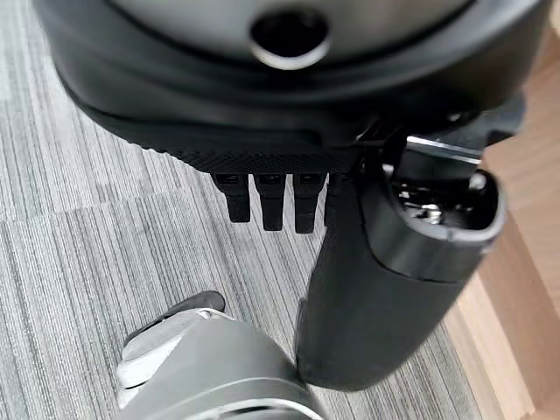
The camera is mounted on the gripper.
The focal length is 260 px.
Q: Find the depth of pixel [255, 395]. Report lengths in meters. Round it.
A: 0.11 meters
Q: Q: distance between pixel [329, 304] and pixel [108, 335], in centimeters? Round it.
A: 56 centimeters
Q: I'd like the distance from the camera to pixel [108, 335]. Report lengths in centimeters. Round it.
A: 48 centimeters
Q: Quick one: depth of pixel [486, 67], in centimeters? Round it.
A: 4 centimeters
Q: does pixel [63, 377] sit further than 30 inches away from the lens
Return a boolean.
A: false
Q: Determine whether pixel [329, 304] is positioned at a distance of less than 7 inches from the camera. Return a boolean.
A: true
